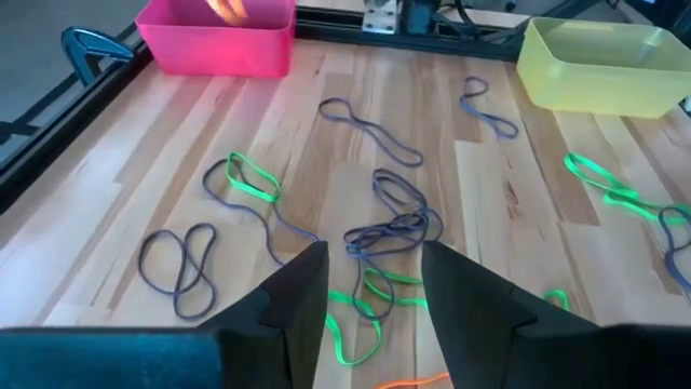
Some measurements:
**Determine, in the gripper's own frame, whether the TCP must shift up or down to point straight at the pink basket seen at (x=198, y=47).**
Up.

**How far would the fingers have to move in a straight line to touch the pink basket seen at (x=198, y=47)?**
16 inches.

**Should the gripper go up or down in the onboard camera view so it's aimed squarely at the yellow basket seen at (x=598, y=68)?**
Up.

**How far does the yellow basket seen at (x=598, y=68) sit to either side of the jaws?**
Right 11 inches.

